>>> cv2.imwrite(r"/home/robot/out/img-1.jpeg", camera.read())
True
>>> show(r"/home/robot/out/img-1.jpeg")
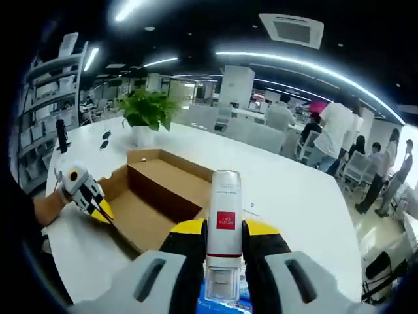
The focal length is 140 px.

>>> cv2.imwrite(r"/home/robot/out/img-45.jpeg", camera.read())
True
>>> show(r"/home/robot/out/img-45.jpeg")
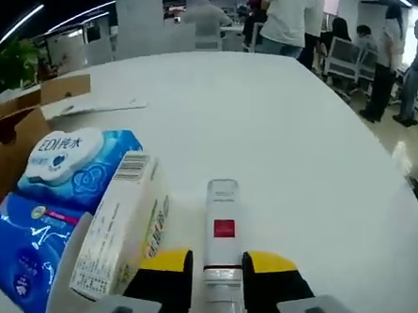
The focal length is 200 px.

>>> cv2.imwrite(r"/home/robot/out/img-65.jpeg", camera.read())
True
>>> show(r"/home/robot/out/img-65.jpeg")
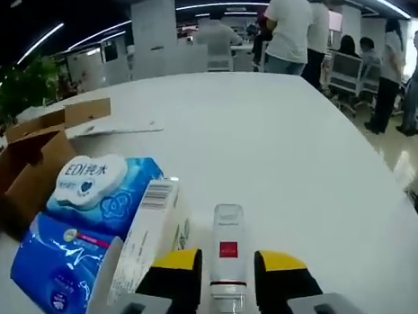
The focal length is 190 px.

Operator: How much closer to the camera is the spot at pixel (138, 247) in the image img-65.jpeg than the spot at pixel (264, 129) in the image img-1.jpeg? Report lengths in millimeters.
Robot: 899
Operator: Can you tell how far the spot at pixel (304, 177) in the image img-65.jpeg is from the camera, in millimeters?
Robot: 257
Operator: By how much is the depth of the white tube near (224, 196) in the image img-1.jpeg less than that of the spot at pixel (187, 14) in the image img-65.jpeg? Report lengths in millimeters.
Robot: 3772
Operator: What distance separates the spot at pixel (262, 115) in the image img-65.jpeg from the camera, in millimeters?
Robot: 432
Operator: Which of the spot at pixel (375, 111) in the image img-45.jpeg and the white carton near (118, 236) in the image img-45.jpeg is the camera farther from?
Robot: spot at pixel (375, 111) in the image img-45.jpeg
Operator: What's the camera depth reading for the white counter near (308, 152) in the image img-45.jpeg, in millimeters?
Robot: 264
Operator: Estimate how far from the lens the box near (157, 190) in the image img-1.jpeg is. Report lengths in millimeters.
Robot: 334
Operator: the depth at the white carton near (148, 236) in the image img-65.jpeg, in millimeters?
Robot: 122
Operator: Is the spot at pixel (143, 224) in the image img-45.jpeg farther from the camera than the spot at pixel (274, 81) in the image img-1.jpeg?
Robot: nope
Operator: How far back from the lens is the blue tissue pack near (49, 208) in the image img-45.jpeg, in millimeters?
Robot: 117
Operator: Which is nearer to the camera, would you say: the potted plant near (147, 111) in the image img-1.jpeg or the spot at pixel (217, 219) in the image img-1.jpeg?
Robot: spot at pixel (217, 219) in the image img-1.jpeg
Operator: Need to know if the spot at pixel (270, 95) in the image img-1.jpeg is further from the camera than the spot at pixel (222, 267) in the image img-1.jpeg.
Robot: yep
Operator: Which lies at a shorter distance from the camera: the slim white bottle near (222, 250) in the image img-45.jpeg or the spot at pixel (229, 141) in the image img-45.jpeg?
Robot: slim white bottle near (222, 250) in the image img-45.jpeg
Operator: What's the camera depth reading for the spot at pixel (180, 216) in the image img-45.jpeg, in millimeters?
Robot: 191
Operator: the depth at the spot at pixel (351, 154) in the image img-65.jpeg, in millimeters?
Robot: 295
